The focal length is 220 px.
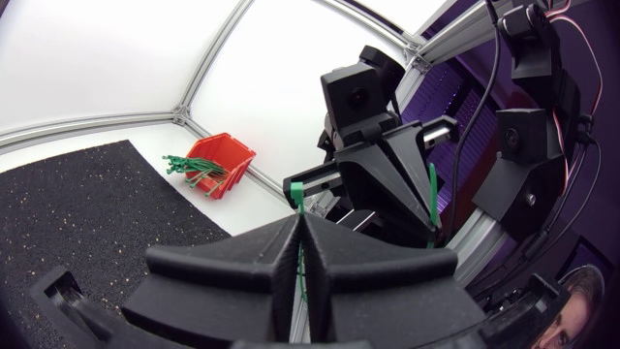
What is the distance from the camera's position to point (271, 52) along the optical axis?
2.581ft

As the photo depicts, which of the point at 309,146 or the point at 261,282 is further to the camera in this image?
the point at 309,146

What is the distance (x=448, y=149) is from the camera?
224.5cm

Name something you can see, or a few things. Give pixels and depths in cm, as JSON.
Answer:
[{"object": "red box", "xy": [221, 160], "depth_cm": 75.5}]

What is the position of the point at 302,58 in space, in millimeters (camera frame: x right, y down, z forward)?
(7, -378, 775)

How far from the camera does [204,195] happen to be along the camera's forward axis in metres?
0.593

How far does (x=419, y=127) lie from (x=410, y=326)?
148 mm

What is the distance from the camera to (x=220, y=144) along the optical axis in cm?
73.8

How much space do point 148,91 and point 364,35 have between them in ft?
2.744

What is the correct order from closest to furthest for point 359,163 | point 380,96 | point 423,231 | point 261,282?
1. point 261,282
2. point 423,231
3. point 359,163
4. point 380,96

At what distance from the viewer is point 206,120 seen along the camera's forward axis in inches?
34.81

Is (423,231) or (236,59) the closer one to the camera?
(423,231)

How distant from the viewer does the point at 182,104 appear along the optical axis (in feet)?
2.792

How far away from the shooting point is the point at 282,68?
31.24 inches

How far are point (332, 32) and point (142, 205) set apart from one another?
0.830 meters

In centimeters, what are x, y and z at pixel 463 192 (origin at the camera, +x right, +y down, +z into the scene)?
(173.9, 36.6, 186.4)

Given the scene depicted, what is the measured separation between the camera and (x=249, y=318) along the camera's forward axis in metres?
0.030

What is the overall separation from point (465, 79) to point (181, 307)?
3108 millimetres
